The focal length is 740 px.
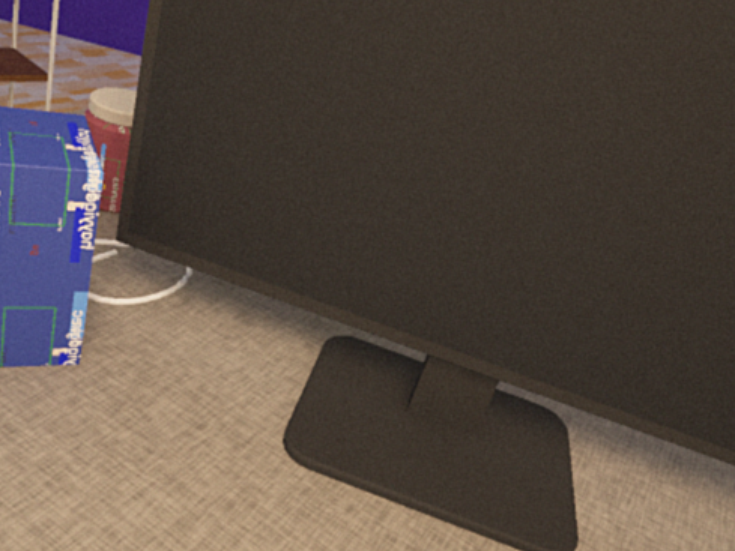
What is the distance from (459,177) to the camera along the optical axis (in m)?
0.484

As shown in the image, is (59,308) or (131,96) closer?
(59,308)

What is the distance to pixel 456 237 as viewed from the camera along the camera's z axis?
19.81 inches

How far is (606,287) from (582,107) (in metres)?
0.123

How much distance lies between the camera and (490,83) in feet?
1.492

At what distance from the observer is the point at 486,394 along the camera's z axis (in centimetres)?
56.5

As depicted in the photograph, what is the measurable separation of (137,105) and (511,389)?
40.5 centimetres

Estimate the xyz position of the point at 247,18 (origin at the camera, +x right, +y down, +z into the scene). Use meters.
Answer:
(-0.076, -0.163, 0.463)

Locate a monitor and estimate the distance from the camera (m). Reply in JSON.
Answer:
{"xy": [493, 182], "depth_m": 0.482}

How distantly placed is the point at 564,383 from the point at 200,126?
0.315m

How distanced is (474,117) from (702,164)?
0.139 metres

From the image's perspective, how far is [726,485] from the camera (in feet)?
2.128

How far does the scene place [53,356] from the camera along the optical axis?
520 millimetres

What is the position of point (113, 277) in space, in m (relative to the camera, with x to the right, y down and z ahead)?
(-0.226, 0.001, 0.642)

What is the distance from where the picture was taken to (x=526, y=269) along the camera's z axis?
0.504 metres

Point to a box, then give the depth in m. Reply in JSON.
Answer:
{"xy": [36, 236], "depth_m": 0.464}

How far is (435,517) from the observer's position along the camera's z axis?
0.509 meters

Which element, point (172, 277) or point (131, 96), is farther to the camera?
point (131, 96)
